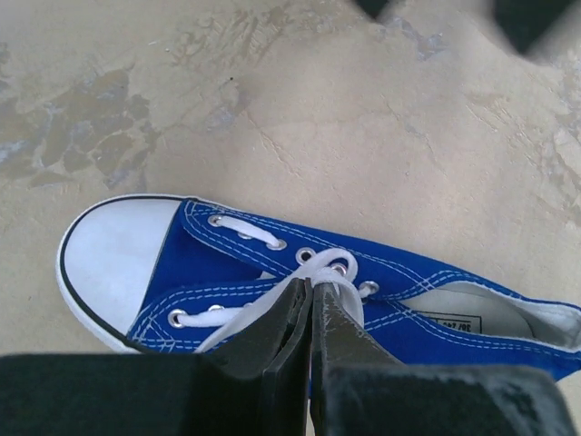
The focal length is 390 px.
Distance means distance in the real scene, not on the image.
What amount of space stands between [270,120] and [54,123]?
138 millimetres

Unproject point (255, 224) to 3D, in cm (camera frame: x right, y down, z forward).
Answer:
(-1.6, 0.3, 19.4)

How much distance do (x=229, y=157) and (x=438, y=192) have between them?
14.0 cm

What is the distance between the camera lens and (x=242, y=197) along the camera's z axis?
0.250 metres

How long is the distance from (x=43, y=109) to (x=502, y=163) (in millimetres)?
312

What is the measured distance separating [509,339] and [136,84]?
27.6cm

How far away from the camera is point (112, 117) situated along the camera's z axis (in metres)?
0.271

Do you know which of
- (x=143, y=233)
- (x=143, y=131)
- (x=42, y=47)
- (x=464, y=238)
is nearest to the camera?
(x=143, y=233)

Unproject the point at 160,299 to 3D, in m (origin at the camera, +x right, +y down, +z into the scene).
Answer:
(-0.059, 0.037, 0.186)

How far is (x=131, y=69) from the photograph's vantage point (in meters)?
0.286

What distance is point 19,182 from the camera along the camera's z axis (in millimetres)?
253

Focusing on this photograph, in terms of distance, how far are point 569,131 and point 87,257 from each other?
1.075 feet

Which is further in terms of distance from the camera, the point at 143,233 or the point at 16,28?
the point at 16,28

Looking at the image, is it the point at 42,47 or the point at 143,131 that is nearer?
the point at 143,131

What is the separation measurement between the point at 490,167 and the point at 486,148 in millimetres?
16

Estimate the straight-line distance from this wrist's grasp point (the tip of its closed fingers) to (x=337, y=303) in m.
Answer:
0.036

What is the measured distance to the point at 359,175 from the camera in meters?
0.257

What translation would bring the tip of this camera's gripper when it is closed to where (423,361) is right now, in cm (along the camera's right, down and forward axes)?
(5.4, 4.1, 2.9)

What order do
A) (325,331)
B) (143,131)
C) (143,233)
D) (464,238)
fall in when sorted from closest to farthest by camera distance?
(325,331), (143,233), (464,238), (143,131)

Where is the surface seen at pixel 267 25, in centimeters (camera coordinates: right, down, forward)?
(-1.7, -14.8, 30.4)

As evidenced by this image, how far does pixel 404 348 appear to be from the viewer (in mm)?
178

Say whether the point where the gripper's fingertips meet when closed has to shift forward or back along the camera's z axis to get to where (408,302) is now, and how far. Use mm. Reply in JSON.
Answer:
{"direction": "forward", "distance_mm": 49}

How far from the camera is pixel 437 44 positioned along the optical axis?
0.302m

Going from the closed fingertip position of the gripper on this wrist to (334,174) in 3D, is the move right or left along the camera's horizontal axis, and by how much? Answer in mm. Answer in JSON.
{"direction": "right", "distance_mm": 21}

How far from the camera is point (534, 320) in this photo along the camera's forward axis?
16.5 cm

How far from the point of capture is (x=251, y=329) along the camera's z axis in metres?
0.094

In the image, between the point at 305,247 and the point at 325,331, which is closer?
the point at 325,331
